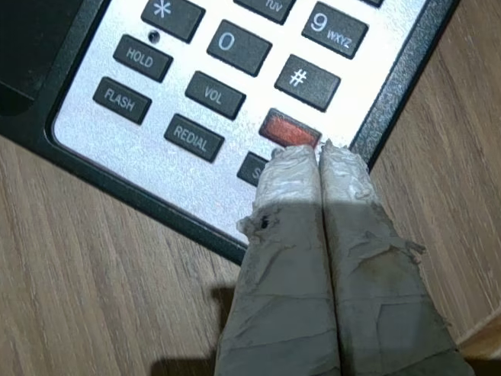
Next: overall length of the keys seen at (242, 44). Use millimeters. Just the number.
15
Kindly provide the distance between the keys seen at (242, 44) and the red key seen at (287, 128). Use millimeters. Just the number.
25
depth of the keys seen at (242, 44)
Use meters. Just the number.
0.129
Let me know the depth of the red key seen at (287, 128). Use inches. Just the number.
5.1
